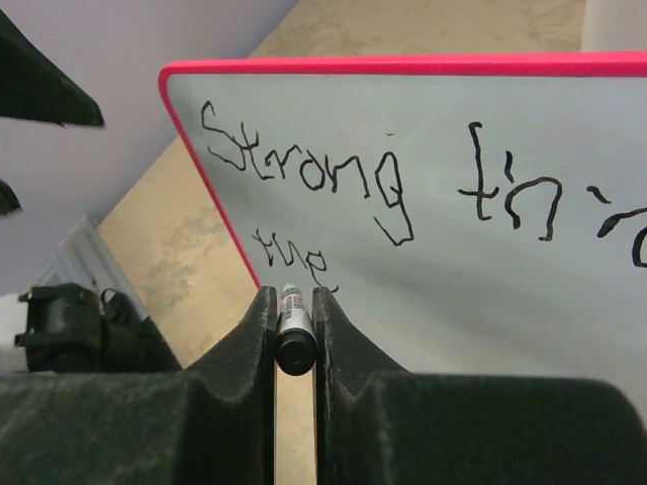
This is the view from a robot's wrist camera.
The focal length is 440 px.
- Would you say the surface at (210, 439) or the surface at (111, 216) is farther from the camera?
- The surface at (111, 216).
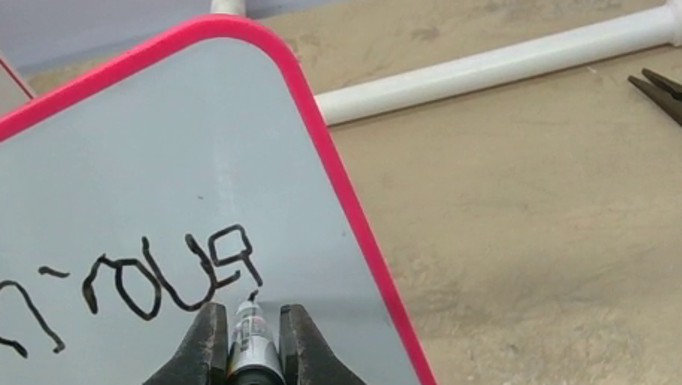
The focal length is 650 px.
- Would you say the surface at (620, 148) or the surface at (464, 357) is farther from the camera?
- The surface at (620, 148).
